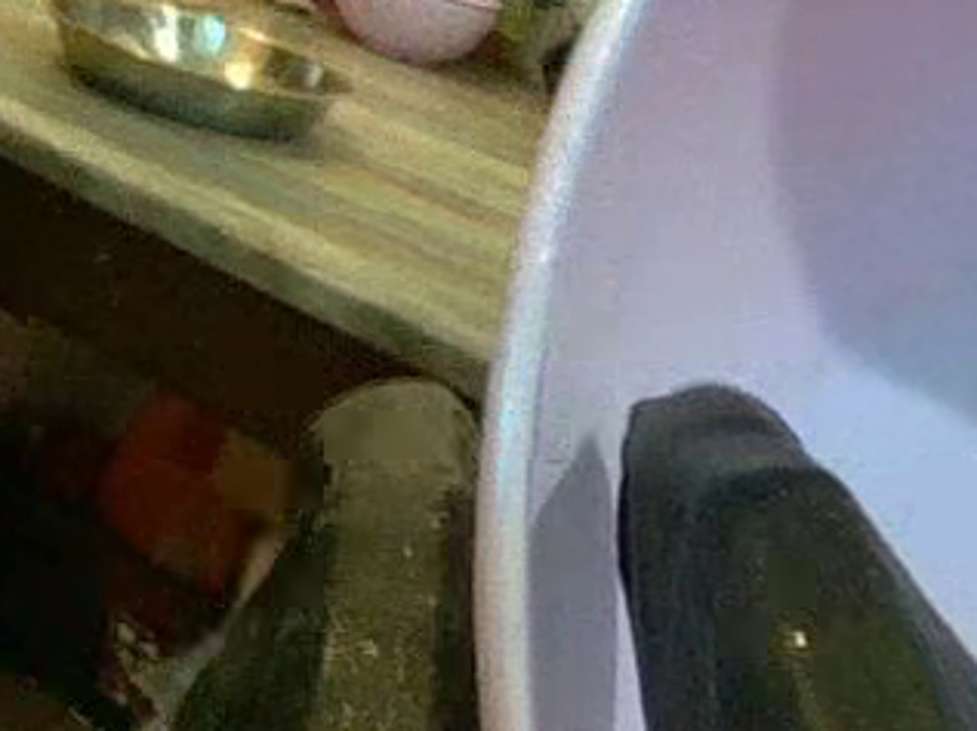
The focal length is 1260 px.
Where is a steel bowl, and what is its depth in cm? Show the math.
Location: (124, 53)
Endpoints: (59, 28), (329, 102)
Apparent size = sqrt((329 - 59)^2 + (102 - 28)^2) = 280 px
Physical size ≈ 13.5 cm
Distance = focal length * physical size / apparent size = 1260 * 13.5 / 280 = 60.8 cm
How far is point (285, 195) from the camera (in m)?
0.55
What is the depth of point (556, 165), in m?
0.07
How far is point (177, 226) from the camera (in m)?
0.50
